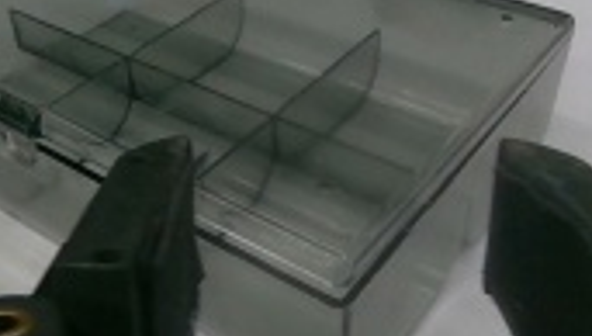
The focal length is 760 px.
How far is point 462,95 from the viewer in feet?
0.800

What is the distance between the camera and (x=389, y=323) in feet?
0.543

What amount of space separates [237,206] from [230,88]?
12.7 centimetres

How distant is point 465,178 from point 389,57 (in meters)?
0.090

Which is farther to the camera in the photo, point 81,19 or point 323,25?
point 81,19

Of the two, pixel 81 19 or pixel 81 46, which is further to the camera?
pixel 81 19

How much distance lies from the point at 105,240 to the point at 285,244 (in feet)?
0.221

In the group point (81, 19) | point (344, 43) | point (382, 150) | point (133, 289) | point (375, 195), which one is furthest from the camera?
point (81, 19)

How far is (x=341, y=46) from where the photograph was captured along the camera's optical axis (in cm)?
26.7

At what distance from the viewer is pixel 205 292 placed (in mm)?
166

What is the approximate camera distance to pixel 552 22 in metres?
0.211

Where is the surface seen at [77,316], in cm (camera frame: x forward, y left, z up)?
(7.4, 2.2, -1.5)

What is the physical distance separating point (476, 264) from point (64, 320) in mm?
151

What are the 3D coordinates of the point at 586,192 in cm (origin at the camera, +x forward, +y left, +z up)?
(8.1, -3.1, -0.3)

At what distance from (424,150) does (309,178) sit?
0.145 ft

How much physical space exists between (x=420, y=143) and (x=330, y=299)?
0.114 metres

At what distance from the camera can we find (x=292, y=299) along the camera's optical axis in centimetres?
14.5

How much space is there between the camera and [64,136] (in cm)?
16.6

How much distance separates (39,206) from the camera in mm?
198

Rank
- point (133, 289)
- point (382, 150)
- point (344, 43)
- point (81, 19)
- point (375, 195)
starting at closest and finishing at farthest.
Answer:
point (133, 289) → point (375, 195) → point (382, 150) → point (344, 43) → point (81, 19)

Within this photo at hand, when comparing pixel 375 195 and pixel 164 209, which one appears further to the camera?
pixel 375 195

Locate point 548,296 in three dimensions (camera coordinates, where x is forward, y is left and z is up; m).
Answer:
(0.080, -0.027, -0.014)

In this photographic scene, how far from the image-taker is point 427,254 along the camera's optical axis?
0.561ft
